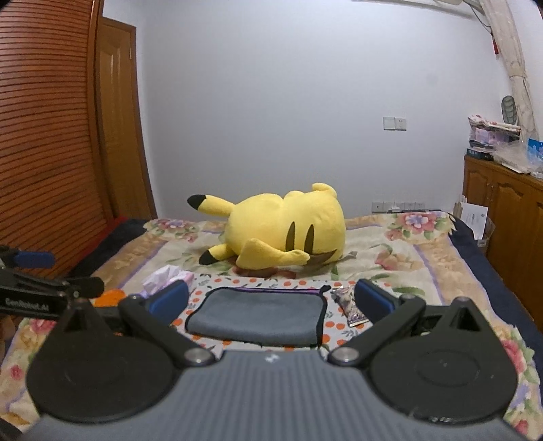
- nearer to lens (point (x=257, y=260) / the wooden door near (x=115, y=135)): Point (x=257, y=260).
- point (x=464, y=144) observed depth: 55.7 inches.
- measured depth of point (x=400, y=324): 2.7 inches.
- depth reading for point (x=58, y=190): 27.3 inches.
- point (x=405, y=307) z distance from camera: 3.1 inches.
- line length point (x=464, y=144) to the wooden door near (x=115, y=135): 103.8 inches.
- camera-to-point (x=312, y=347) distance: 18.0 inches.
